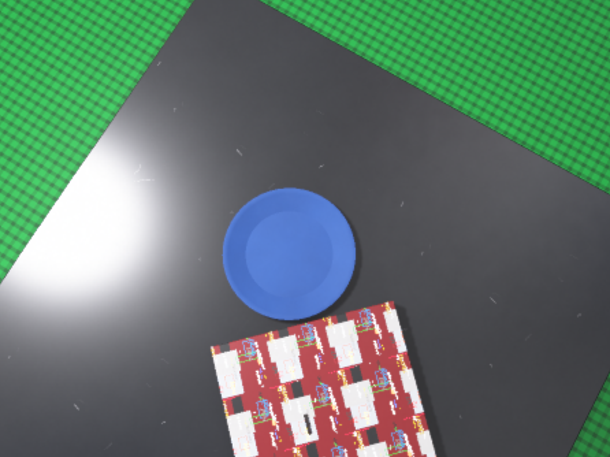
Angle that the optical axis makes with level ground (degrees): 80
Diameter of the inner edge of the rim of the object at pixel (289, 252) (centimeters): 13.3
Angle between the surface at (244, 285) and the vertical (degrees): 69
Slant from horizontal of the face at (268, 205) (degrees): 21
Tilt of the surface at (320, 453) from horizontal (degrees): 0
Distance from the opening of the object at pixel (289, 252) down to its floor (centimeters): 0.8
